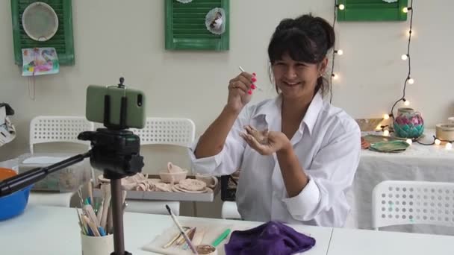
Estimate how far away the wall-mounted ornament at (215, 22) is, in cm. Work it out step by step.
Edge pixels: (216, 7), (216, 34)
Real size: about 15.3 cm
Size in the image = 34 - 7 = 27 px
Focal length: about 500 px
Distance from the camera = focal length * real size / size in the image = 500 * 15.3 / 27 = 283.3 cm
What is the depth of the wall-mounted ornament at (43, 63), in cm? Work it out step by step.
Edge pixels: (22, 61), (58, 62)
Real size: about 22.1 cm
Size in the image = sqrt((58 - 22)^2 + (62 - 61)^2) = 36 px
Distance from the camera = focal length * real size / size in the image = 500 * 22.1 / 36 = 306.9 cm
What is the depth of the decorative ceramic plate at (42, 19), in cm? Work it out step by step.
Edge pixels: (40, 1), (40, 41)
Real size: about 23.8 cm
Size in the image = 41 - 1 = 40 px
Distance from the camera = focal length * real size / size in the image = 500 * 23.8 / 40 = 297.5 cm
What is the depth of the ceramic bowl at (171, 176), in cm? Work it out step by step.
Edge pixels: (159, 175), (187, 174)
Real size: about 14.5 cm
Size in the image = sqrt((187 - 159)^2 + (175 - 174)^2) = 28 px
Distance from the camera = focal length * real size / size in the image = 500 * 14.5 / 28 = 258.9 cm
